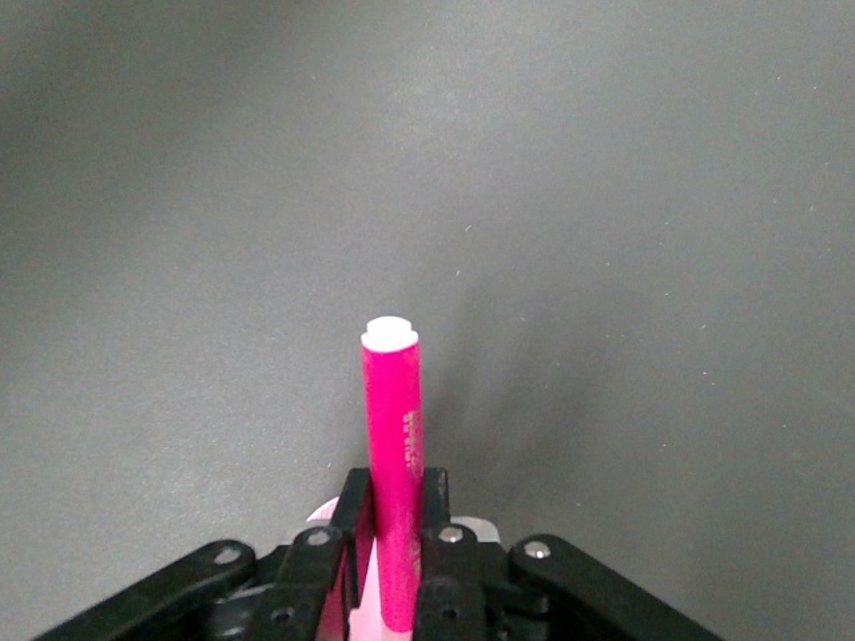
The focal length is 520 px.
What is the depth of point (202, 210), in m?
0.27
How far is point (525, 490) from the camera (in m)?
0.27
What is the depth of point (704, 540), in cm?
28.1
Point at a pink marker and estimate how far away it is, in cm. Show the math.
Position in the image: (390, 341)
Endpoints: (371, 475), (422, 472)
Size in pixels = sqrt((422 - 371)^2 + (475 - 472)^2) = 51 px
True size ≈ 1.4 cm
Depth = focal length * true size / size in pixels = 520 * 1.4 / 51 = 14.3 cm
